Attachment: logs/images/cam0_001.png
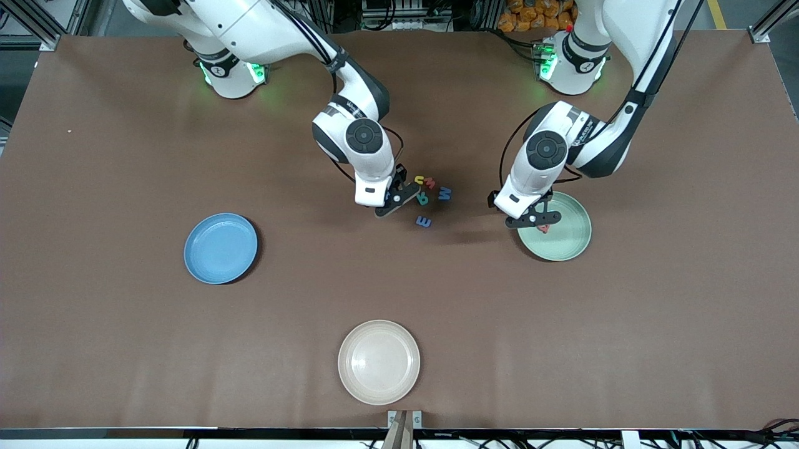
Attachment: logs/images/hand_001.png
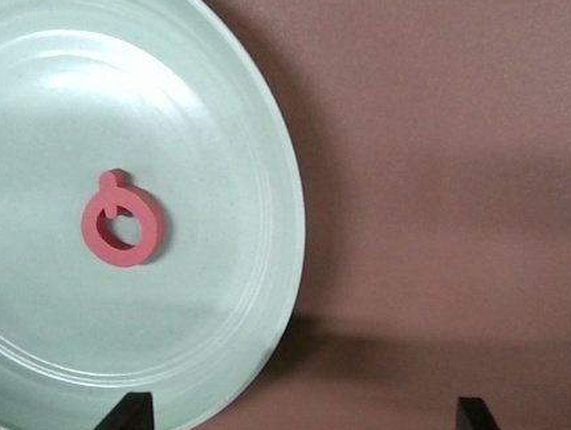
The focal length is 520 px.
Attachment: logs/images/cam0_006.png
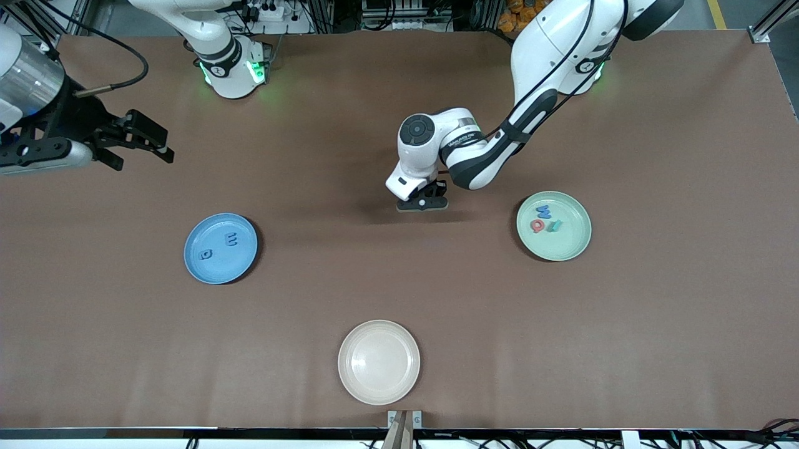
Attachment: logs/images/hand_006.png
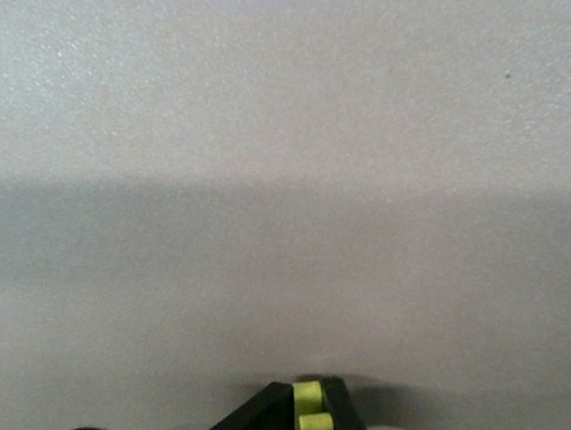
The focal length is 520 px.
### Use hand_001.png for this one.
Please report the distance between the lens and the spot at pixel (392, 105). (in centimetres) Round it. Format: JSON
{"value_cm": 19}

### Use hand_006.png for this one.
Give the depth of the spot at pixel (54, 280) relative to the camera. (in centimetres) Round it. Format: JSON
{"value_cm": 17}

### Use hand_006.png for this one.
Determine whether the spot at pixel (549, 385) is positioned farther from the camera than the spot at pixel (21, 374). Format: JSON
{"value": false}

